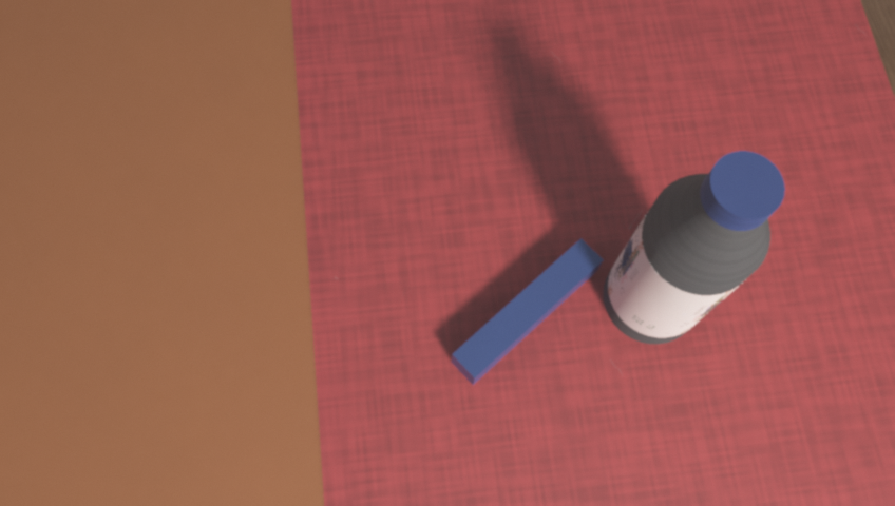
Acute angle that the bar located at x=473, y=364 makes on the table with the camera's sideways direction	43°
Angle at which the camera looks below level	70°
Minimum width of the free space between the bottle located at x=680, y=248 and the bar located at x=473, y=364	0.6 cm
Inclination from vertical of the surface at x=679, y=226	25°
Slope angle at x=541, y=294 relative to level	0°
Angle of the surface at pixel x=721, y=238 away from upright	25°
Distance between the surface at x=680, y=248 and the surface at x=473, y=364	13.3 cm
